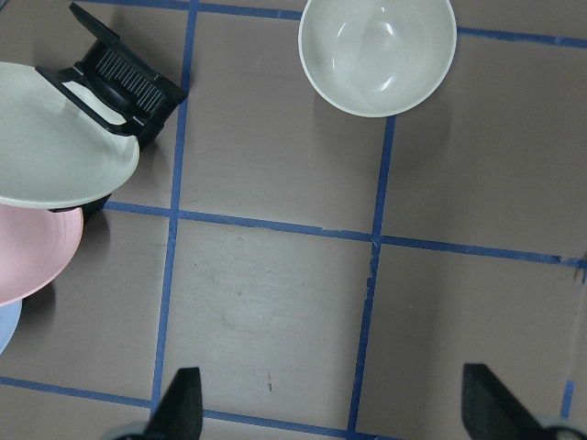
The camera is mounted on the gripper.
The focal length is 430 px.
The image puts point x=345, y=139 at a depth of 18.9 inches.
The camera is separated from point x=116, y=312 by 20.3 inches.
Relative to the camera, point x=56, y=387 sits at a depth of 20.8 inches.
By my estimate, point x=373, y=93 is 18.2 inches from the camera.
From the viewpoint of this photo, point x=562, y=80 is 18.1 inches away.
